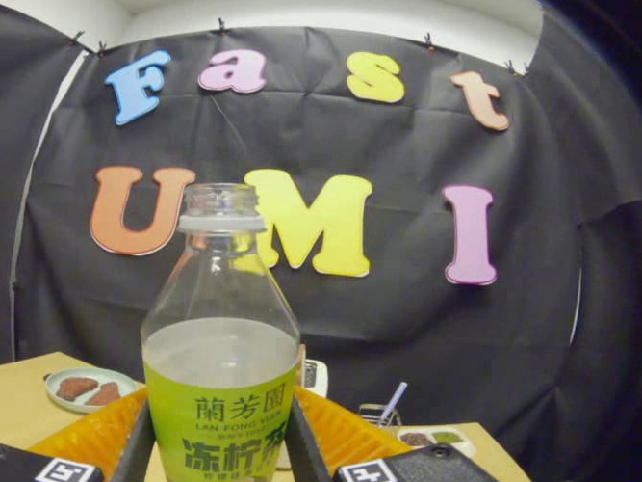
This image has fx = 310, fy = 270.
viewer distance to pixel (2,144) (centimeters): 53.7
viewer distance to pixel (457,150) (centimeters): 80.9
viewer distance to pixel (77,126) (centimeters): 75.4
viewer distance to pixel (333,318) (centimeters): 71.5
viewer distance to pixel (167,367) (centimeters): 8.5
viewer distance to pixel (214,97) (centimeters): 80.6
